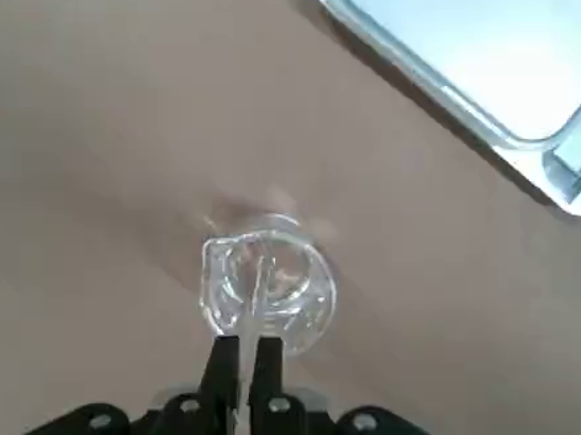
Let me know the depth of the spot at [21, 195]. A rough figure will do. 29 cm.
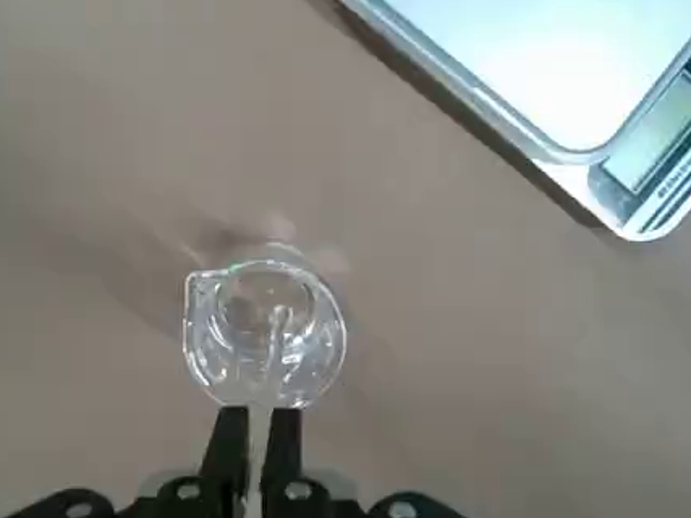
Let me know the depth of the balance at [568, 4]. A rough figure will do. 26 cm.
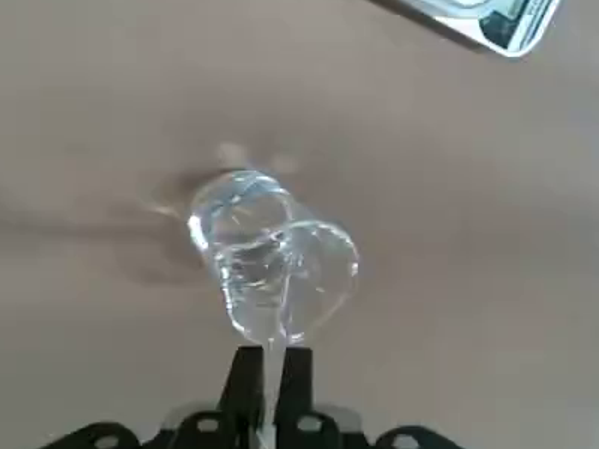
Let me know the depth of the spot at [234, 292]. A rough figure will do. 29 cm.
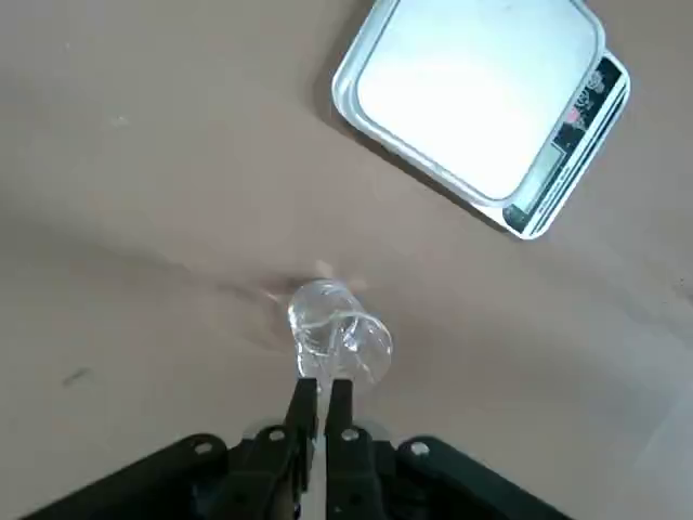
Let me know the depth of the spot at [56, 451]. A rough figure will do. 30 cm.
